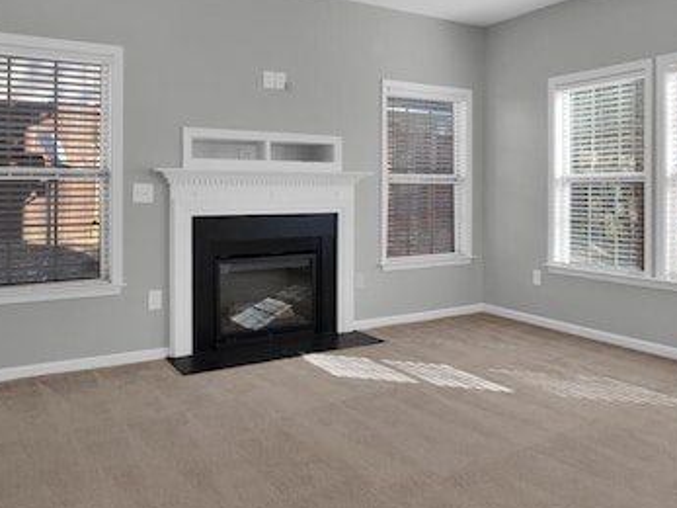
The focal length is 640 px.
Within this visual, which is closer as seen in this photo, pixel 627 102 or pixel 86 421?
pixel 86 421

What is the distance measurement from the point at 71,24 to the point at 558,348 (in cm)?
401

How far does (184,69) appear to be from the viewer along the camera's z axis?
4.62 m

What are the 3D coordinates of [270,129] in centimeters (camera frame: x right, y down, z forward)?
(-51, -96, 498)

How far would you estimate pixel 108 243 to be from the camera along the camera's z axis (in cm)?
452

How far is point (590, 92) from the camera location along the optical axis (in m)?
4.91

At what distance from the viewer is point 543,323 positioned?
5422 mm

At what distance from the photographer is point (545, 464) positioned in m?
2.83

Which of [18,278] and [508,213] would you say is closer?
[18,278]

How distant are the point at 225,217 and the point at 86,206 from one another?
899mm

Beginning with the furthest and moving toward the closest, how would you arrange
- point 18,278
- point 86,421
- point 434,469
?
point 18,278 → point 86,421 → point 434,469

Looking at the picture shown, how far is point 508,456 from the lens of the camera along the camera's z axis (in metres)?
2.93

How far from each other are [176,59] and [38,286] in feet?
5.66

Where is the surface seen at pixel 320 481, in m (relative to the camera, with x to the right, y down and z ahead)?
(-0.06, 0.92, 2.79)

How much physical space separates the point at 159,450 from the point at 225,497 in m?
0.62

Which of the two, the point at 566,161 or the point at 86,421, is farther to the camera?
the point at 566,161

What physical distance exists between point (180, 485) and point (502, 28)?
184 inches

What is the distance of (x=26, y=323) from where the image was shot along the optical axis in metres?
4.34

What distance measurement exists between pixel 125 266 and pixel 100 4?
1735 mm

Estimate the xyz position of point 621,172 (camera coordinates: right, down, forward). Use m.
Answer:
(2.18, -0.62, 4.69)

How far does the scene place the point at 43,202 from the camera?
432 cm

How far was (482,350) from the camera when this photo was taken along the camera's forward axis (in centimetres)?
473

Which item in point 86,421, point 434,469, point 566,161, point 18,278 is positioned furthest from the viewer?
point 566,161
